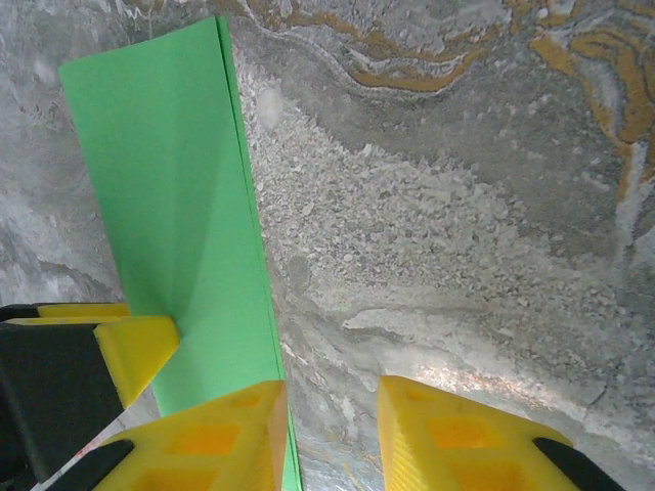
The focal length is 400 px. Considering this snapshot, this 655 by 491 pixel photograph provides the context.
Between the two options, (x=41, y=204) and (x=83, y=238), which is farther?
(x=41, y=204)

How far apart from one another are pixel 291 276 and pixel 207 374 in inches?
3.35

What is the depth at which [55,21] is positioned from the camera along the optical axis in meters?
0.21

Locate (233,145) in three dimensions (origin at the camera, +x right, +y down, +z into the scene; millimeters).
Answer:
(-34, -36, 143)

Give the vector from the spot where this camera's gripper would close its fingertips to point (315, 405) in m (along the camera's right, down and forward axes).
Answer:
(-0.006, 0.026, 0.059)

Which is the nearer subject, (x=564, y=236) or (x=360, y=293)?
(x=564, y=236)

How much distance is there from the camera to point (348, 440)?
145 mm

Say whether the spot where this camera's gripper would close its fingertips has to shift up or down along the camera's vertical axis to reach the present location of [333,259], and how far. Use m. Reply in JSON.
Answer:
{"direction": "up", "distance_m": 0.031}

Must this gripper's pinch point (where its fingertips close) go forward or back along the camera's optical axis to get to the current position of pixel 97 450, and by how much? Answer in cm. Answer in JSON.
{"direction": "back", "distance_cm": 3.1}

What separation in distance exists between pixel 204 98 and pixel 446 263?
0.11 m

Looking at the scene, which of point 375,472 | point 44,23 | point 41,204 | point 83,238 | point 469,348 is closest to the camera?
point 469,348

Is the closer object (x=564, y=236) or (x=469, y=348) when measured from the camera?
(x=564, y=236)

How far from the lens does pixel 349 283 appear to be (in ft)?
0.41

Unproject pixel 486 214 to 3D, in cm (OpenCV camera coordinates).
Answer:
(3.6, -0.7, 9.2)

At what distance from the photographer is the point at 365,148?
0.11m

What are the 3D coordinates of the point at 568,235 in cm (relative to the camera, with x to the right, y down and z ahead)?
(5.0, -0.2, 8.2)

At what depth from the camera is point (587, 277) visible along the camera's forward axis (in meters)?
0.08

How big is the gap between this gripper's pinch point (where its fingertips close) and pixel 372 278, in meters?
0.04

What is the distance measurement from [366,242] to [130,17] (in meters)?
0.14

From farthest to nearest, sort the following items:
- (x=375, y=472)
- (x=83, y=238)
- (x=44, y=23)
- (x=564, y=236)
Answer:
(x=83, y=238)
(x=44, y=23)
(x=375, y=472)
(x=564, y=236)

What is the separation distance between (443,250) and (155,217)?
14.3 centimetres

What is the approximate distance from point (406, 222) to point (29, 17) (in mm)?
266

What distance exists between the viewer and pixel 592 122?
2.94 inches

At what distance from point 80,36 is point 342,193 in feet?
0.58

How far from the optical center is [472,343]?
0.10 meters

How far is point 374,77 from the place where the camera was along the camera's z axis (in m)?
0.10

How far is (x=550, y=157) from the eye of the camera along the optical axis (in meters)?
0.08
